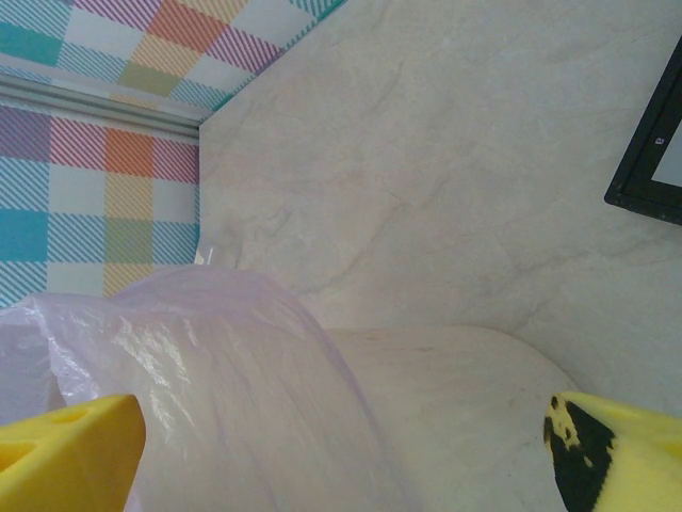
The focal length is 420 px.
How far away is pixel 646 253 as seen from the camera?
10.60 inches

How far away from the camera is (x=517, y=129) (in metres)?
0.338

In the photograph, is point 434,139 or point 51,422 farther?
point 434,139

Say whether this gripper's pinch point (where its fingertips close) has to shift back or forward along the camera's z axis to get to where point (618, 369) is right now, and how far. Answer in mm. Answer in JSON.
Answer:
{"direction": "forward", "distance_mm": 186}

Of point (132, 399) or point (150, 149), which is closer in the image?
point (132, 399)

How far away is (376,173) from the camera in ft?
1.510

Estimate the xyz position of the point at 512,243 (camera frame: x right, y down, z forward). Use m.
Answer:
(0.143, -0.011, 0.339)

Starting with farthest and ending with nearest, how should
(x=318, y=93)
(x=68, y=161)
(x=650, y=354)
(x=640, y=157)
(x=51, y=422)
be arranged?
(x=68, y=161)
(x=318, y=93)
(x=650, y=354)
(x=640, y=157)
(x=51, y=422)

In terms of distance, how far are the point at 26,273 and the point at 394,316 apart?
63.4 centimetres

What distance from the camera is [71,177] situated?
75.2 cm

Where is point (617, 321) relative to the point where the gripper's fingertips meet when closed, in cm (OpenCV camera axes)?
(18.9, 0.8, 18.7)

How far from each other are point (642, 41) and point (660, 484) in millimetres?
317

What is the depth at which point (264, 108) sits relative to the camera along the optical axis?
653mm

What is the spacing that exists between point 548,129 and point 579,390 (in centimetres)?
19.4

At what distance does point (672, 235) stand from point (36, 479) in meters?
0.325

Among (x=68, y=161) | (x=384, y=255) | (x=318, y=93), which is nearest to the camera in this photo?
(x=384, y=255)

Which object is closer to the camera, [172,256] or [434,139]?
[434,139]

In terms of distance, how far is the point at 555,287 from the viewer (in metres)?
0.312

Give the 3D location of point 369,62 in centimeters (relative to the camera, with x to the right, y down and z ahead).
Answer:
(3.8, -22.2, 47.5)

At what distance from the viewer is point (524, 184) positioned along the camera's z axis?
332 mm

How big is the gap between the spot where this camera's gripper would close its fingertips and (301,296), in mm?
471

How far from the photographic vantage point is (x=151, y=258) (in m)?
0.827

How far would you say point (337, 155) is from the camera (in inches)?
20.16

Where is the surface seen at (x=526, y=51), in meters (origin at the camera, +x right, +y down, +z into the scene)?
(0.154, -0.166, 0.334)

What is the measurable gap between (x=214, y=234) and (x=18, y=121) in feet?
1.232

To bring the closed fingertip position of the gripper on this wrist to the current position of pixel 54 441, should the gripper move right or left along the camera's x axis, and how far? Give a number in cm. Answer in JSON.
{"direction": "left", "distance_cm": 4.9}

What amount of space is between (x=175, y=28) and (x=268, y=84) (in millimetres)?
147
